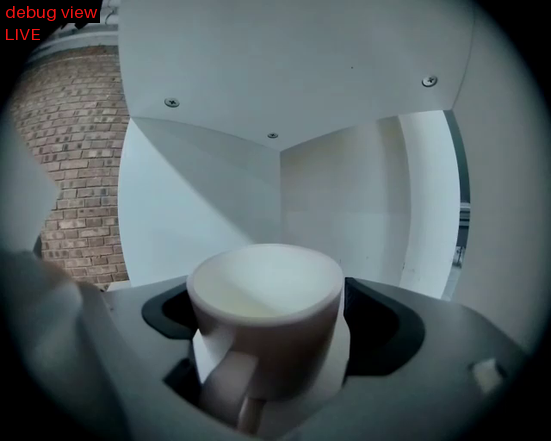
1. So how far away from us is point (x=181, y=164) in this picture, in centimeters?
About 12.0 centimeters from the camera.
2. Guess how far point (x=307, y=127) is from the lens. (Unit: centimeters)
Approximately 15.5 centimeters.
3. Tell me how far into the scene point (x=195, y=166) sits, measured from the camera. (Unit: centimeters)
I'd estimate 13.2 centimeters.
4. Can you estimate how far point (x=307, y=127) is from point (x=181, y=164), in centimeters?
About 16.6 centimeters.
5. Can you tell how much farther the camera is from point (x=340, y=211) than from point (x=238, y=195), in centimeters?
It's 5.4 centimeters farther away.
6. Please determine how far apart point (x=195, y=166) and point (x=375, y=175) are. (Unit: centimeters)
Estimated: 27.1 centimeters.
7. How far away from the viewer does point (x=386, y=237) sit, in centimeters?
Close to 18.2 centimeters.
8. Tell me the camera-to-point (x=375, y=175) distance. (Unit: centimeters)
18.6 centimeters or so.
